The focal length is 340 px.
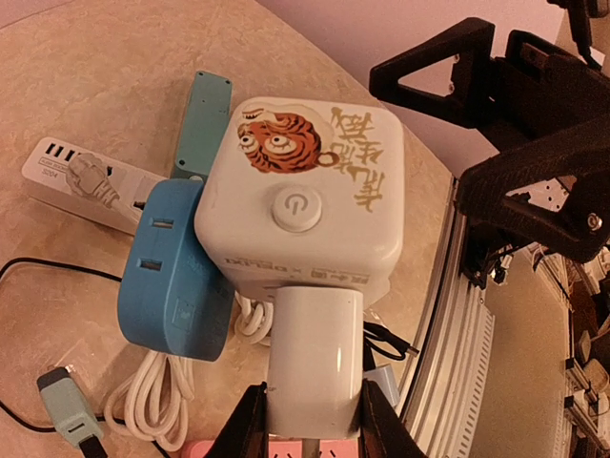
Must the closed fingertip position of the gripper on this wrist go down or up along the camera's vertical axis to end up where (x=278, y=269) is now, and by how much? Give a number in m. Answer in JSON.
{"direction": "up", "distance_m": 0.040}

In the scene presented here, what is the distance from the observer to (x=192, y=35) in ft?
1.46

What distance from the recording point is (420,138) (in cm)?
69.3

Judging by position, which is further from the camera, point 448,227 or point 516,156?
point 448,227

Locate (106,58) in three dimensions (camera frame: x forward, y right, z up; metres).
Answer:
(0.341, -0.256, 0.219)

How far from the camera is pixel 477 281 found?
0.52 metres

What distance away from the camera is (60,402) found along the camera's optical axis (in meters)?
0.15

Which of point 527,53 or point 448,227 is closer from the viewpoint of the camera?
point 527,53

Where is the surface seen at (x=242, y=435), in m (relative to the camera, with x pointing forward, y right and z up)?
(0.066, -0.014, -0.047)

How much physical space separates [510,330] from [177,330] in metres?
0.64

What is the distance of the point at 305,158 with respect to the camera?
0.09 metres

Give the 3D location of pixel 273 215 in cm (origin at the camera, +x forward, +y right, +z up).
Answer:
(8.4, -0.8, 0.4)

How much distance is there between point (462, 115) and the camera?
164 millimetres

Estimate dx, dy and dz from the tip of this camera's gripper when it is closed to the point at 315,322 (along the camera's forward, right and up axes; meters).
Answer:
(-0.007, 0.001, 0.026)

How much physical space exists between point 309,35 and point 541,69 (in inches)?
25.38

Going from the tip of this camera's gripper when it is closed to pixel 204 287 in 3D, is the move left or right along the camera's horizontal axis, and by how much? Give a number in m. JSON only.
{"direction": "left", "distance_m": 0.032}

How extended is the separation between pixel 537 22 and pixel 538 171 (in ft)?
2.05

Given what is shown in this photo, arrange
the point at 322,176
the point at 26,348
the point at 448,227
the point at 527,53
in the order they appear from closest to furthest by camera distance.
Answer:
the point at 322,176
the point at 527,53
the point at 26,348
the point at 448,227

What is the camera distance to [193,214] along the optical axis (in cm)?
9.4

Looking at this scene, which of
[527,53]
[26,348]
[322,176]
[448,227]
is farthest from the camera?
[448,227]

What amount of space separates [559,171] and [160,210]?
0.409 feet

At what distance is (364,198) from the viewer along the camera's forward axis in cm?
8.6

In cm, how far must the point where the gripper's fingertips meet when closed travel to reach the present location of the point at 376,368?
23.7

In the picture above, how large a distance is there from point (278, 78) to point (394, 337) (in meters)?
0.41

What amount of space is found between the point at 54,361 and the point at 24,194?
0.15 meters

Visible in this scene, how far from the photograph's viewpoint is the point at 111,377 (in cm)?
21.5

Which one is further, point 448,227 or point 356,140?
point 448,227
